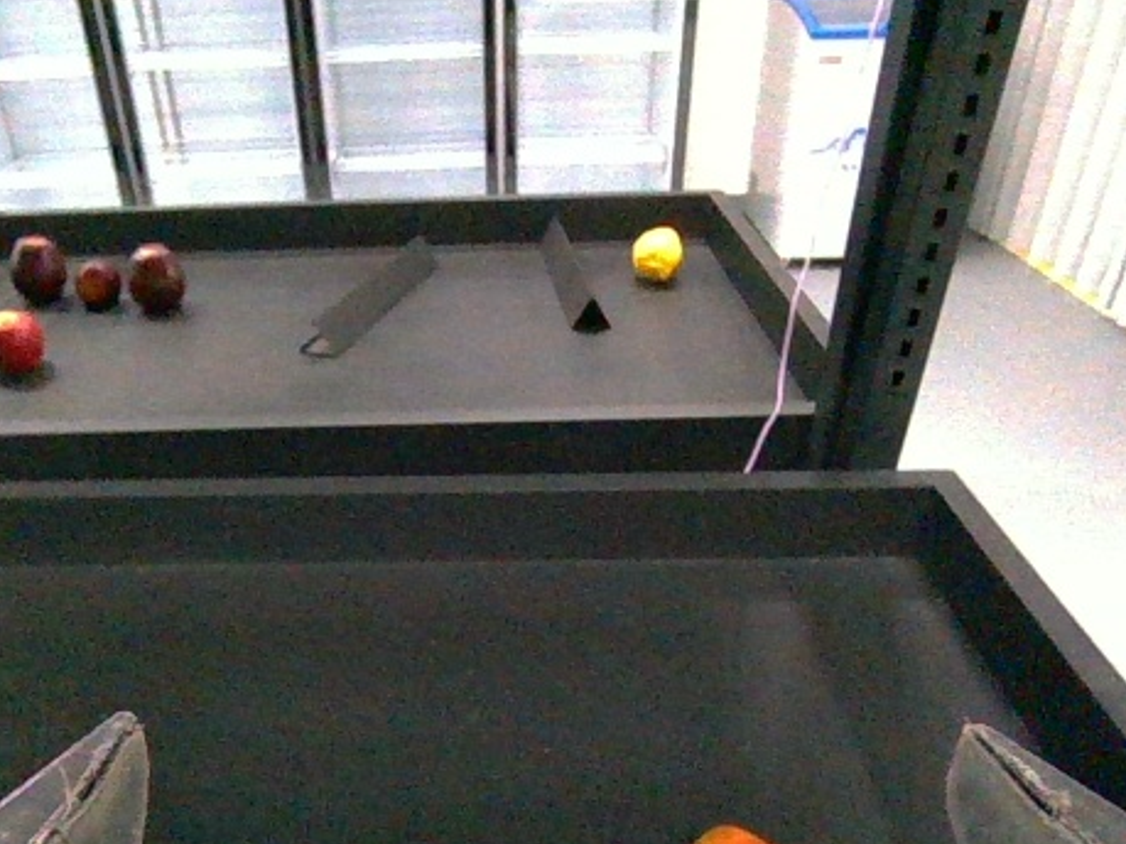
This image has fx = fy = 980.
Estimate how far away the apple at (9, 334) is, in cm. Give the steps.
True span ≈ 7.4 cm
Edge pixels: (9, 310), (9, 374)
Span in the image = 374 − 310 = 64 px
Distance from the camera = focal length × true span ÷ span in the image = 980 × 7.4 ÷ 64 = 113.3 cm
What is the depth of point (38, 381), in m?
1.105
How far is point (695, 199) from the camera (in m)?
1.476
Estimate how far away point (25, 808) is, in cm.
8.0
